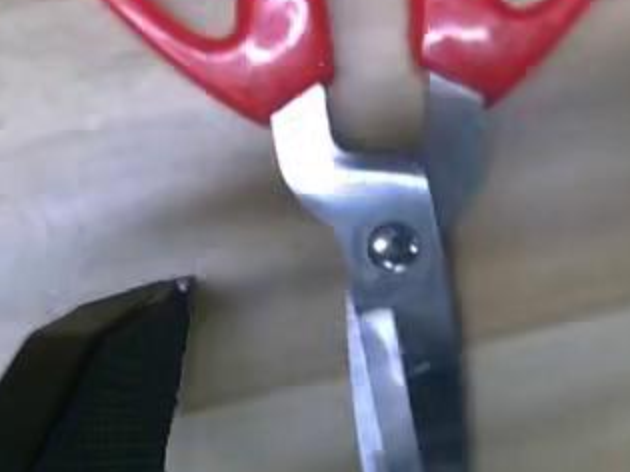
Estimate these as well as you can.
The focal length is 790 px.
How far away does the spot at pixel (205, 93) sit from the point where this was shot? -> 10.5 cm or so.
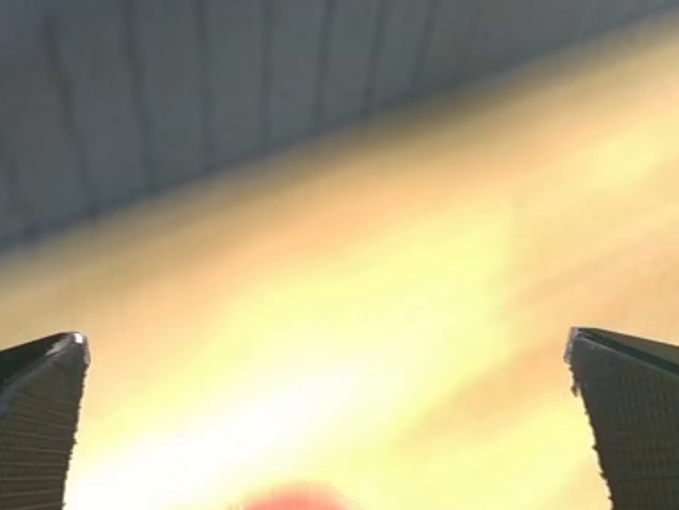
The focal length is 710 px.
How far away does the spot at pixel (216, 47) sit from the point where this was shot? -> 28.4 cm or so.
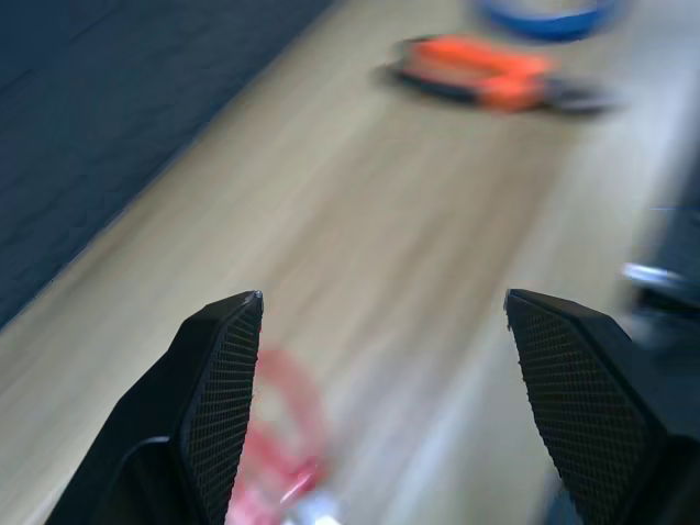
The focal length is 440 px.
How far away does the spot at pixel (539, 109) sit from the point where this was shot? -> 30.7 cm or so.
